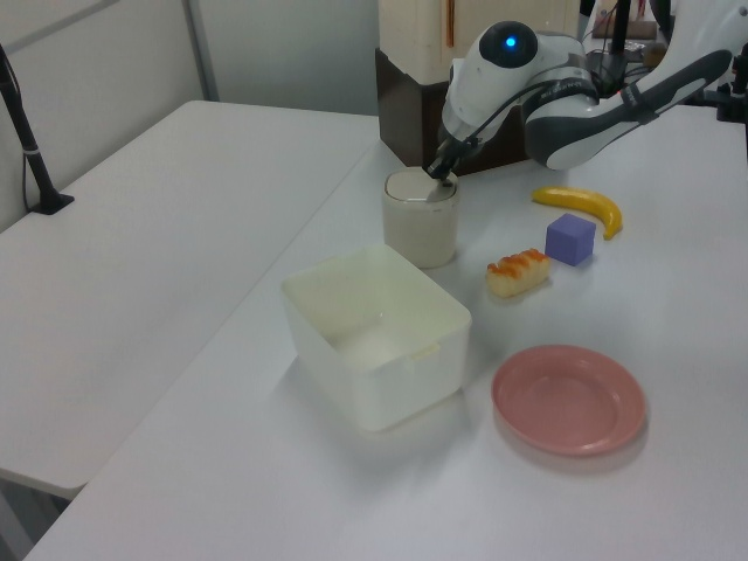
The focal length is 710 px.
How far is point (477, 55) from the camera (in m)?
0.899
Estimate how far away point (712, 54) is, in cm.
82.3
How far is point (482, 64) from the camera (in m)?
0.894
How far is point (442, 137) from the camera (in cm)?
108.1
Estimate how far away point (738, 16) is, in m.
0.805
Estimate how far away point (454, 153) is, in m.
1.086
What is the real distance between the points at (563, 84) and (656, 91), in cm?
11.7
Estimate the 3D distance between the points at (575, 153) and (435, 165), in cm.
25.9
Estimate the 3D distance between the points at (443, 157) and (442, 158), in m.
0.003
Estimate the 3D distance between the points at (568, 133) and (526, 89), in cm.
9.5
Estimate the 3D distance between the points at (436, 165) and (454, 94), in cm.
15.0
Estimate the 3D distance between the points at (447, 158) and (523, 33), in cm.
25.5
